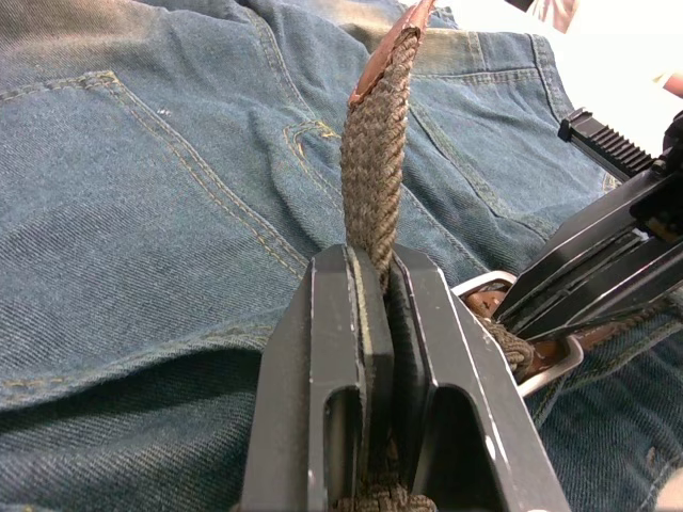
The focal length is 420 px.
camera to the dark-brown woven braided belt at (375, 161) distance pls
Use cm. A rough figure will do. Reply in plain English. The distance from the camera to the dark-brown woven braided belt at (375, 161) is 8 centimeters.
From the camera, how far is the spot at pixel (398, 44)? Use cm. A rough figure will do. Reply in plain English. The camera sees the spot at pixel (398, 44) at a depth of 8 centimeters.
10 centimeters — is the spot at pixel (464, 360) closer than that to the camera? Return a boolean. true
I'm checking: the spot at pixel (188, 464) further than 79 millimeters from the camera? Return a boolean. true
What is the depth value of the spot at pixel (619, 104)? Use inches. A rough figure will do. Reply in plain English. The spot at pixel (619, 104) has a depth from the camera of 18 inches.
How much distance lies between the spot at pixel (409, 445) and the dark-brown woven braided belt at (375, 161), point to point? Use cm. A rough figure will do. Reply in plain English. The distance of the spot at pixel (409, 445) from the dark-brown woven braided belt at (375, 161) is about 5 centimeters.
